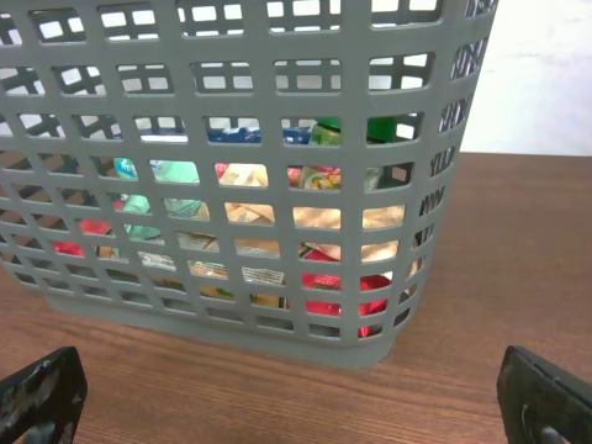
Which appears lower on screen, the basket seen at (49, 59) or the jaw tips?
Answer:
the jaw tips
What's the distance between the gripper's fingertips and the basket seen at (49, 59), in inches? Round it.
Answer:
7
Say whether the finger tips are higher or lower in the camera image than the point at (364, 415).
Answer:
higher
